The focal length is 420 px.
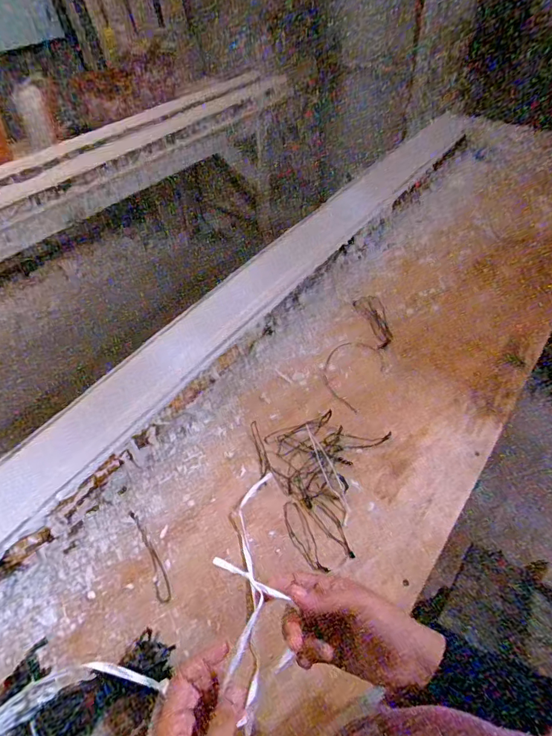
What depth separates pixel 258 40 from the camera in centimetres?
160.6

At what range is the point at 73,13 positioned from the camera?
1704 mm

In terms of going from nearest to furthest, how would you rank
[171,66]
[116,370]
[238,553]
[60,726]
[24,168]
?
[60,726]
[238,553]
[116,370]
[24,168]
[171,66]

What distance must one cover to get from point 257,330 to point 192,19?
157.0cm

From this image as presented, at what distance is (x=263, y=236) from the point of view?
2.128 meters

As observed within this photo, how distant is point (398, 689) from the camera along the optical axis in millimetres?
330

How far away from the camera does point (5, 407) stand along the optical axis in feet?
6.753

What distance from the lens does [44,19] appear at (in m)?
1.711

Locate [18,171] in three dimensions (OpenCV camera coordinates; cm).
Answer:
(-79.8, -60.9, 130.4)

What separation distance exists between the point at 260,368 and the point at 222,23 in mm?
1561

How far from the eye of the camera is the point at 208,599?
53.5cm

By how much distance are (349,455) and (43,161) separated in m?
1.360

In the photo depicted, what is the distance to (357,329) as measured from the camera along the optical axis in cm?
84.1

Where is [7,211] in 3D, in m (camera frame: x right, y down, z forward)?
(-0.779, -0.455, 1.221)

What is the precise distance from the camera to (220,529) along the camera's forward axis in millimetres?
591

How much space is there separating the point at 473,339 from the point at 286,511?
1.600 feet

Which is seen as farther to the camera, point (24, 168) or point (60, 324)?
point (60, 324)

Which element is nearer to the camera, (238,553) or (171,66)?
(238,553)

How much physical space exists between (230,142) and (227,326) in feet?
4.275

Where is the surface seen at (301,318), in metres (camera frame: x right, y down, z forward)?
(0.052, -0.102, 0.866)

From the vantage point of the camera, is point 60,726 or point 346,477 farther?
point 346,477

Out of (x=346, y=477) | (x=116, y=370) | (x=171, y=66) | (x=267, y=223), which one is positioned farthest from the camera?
(x=267, y=223)

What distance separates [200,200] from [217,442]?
5.835ft
